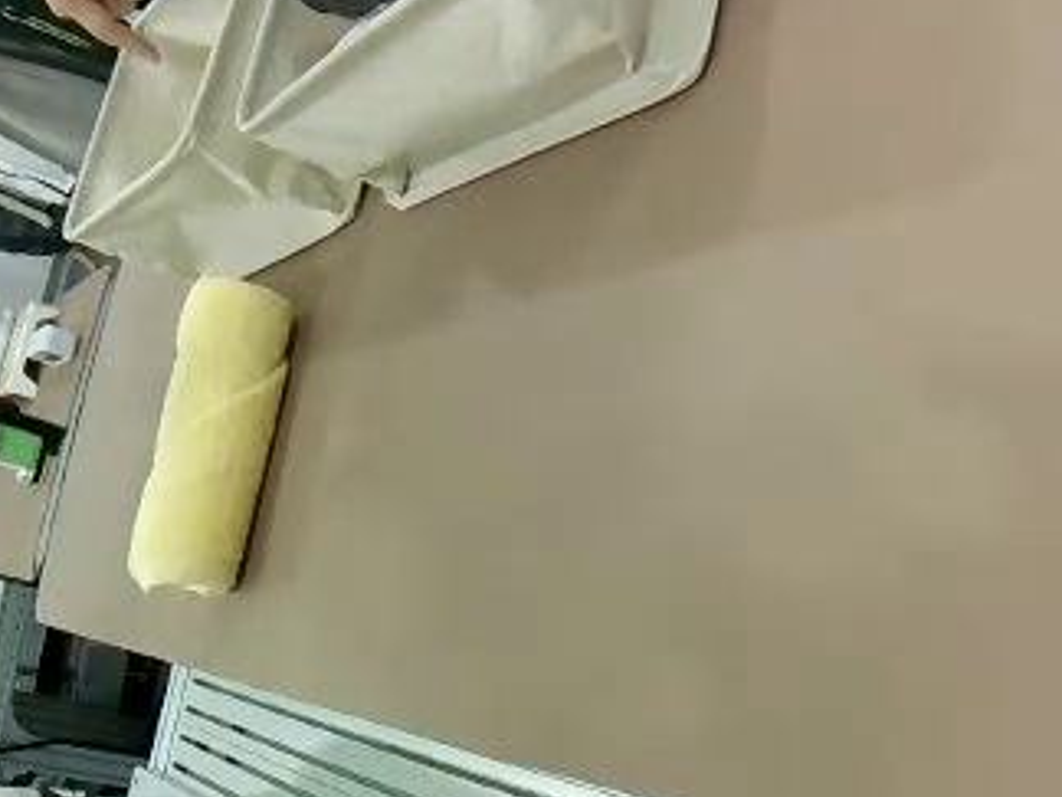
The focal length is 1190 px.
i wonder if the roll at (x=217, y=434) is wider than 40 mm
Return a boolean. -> True
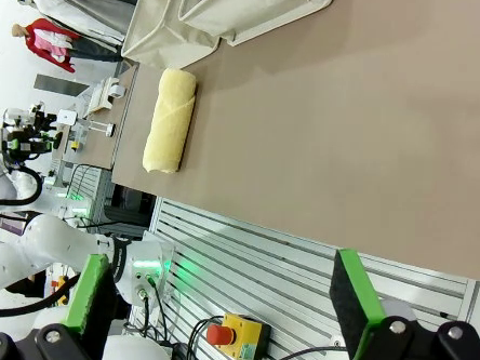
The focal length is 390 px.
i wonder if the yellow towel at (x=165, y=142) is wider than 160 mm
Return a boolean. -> False
